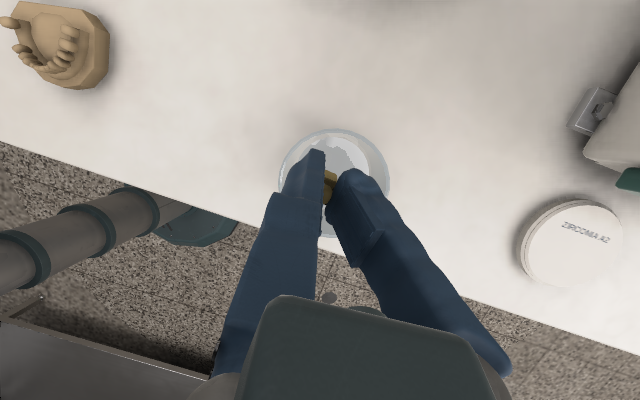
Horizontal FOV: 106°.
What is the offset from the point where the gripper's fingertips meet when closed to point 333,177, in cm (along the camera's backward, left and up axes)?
(0.0, -0.9, -0.1)

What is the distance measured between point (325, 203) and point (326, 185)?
0.010m

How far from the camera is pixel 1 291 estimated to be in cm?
42.5

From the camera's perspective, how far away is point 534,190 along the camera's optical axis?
24.7 centimetres

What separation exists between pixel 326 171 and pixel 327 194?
0.037 metres

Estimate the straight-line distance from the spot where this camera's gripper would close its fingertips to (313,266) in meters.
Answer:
0.086

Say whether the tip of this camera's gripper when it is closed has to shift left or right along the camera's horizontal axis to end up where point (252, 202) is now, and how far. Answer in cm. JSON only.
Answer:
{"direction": "left", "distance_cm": 7.1}

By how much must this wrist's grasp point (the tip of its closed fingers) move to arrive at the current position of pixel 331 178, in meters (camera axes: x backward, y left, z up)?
(0.007, -0.008, -0.003)

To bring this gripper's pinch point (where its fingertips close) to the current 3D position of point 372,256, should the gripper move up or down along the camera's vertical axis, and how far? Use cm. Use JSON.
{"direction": "down", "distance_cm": 4.1}

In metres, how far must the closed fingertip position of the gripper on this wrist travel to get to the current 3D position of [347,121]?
0.107

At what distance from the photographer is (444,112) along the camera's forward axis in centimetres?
23.0

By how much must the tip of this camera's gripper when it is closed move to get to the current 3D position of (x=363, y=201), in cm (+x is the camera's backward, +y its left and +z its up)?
(3.4, -2.2, -1.6)

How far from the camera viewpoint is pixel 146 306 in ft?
4.550

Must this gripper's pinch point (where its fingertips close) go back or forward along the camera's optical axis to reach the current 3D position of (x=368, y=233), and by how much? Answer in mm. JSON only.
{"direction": "back", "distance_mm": 44}

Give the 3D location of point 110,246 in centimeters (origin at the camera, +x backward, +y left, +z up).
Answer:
(-61.7, 53.3, -11.8)

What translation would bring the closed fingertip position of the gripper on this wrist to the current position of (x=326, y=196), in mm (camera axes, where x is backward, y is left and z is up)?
(22, -4, -14)

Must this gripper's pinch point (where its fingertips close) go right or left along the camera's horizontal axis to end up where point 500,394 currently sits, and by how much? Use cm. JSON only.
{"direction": "right", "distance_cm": 4.9}

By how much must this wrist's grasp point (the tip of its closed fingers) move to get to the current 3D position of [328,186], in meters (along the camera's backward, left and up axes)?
(0.015, -0.006, -0.008)

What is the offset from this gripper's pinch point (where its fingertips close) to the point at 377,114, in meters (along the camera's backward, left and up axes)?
(-0.082, -0.056, 0.066)
